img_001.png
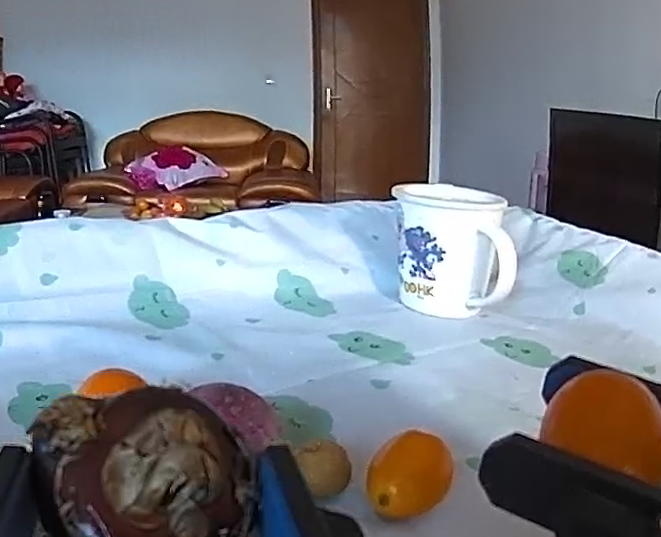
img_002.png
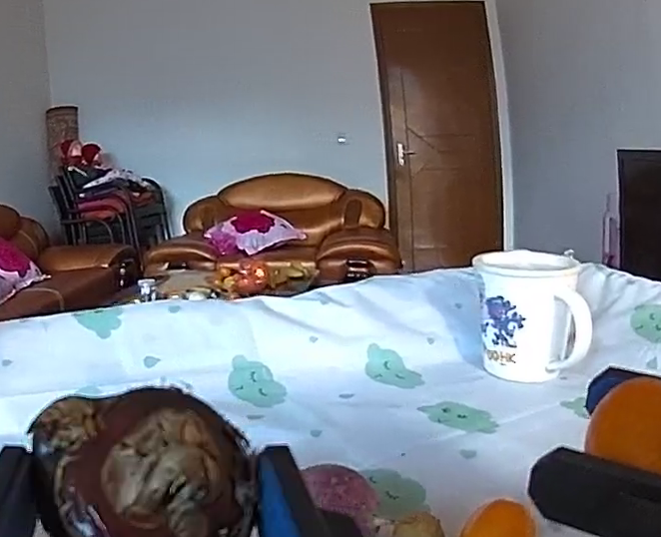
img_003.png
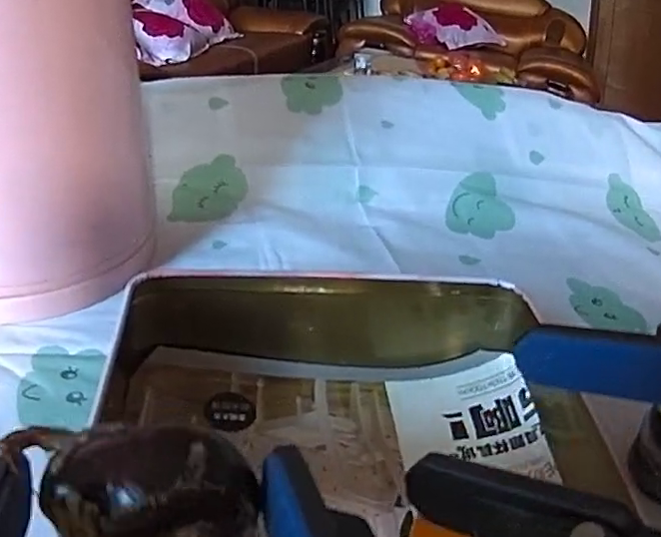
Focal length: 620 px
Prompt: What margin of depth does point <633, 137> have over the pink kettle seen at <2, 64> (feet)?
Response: about 0.8 ft

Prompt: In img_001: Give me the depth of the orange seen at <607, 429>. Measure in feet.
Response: about 0.4 ft

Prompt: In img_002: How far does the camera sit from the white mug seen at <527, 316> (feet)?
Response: about 1.6 ft

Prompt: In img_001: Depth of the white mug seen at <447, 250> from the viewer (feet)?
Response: about 1.6 ft

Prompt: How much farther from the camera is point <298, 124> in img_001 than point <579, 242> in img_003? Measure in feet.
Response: 13.1 ft

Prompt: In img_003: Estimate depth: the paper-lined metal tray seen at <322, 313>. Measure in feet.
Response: about 0.8 ft

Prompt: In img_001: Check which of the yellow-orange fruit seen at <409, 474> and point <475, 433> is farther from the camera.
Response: point <475, 433>

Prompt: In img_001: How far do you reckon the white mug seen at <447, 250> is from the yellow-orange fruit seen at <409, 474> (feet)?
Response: about 0.9 ft

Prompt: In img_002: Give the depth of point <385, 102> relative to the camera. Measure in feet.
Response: about 14.5 ft

